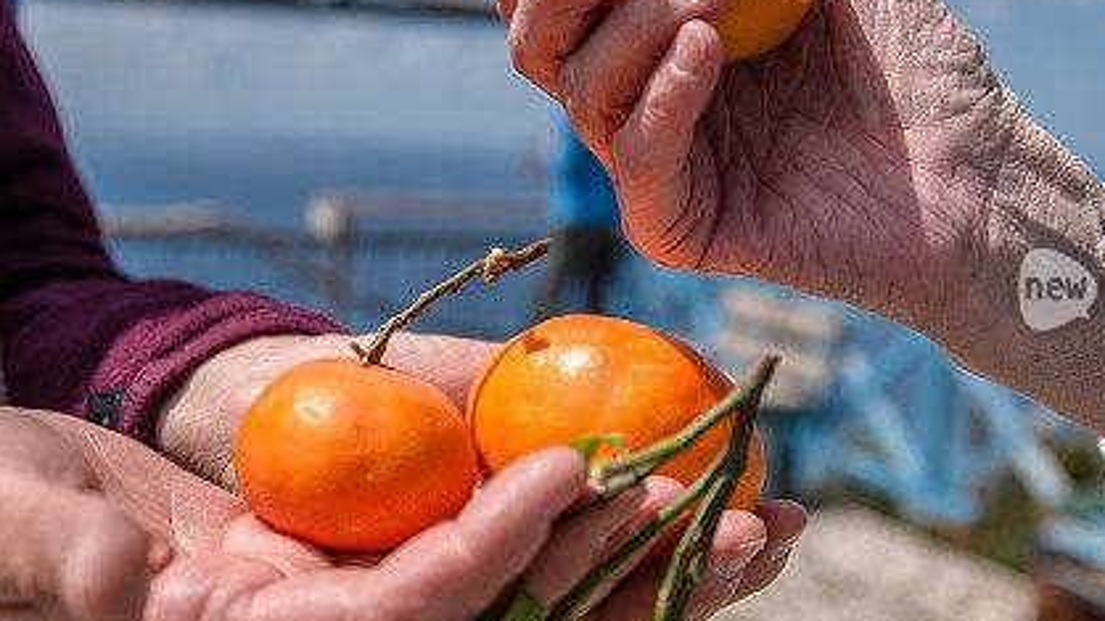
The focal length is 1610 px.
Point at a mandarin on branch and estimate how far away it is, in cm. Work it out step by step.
Position in the image: (601, 397)
Edge pixels: (474, 379), (760, 439)
Span in pixels = √((760 − 474)² + (439 − 379)²) = 292 px
Real span ≈ 7.0 cm
Depth = focal length × real span ÷ span in pixels = 1610 × 7.0 ÷ 292 = 38.6 cm
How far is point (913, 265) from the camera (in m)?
0.44
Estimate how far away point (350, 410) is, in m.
0.36
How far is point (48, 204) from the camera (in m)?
0.53
